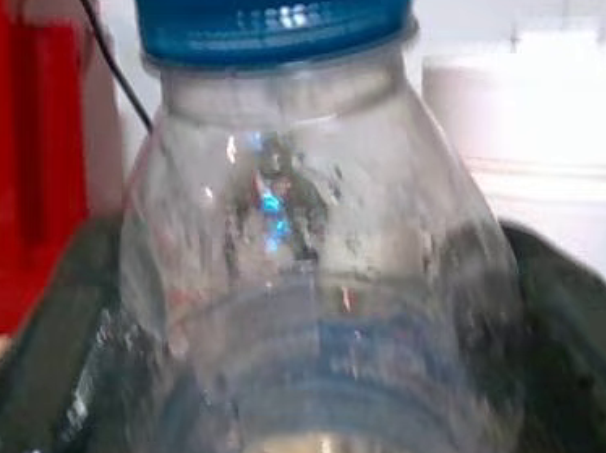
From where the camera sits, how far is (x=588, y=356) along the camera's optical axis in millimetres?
65

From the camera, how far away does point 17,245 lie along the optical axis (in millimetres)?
457

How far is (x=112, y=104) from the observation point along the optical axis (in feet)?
1.836

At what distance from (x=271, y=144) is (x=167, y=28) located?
16 mm

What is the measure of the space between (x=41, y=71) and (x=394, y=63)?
0.456 meters

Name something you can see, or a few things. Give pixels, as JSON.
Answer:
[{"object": "bottle", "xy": [303, 356]}]

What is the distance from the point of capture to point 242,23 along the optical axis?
2.43 inches

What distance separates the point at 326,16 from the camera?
62 millimetres

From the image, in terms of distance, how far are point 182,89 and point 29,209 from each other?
436 millimetres

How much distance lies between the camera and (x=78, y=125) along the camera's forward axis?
0.486 m

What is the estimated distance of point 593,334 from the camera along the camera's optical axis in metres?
0.067

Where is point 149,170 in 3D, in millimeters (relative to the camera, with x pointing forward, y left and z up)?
(78, 18, 7)

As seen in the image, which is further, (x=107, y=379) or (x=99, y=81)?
(x=99, y=81)

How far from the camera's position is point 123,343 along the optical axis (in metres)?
0.070

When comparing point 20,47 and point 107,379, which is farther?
point 20,47

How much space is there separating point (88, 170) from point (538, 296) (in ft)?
1.551

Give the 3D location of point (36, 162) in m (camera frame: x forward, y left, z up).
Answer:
(0.469, 0.197, 0.047)
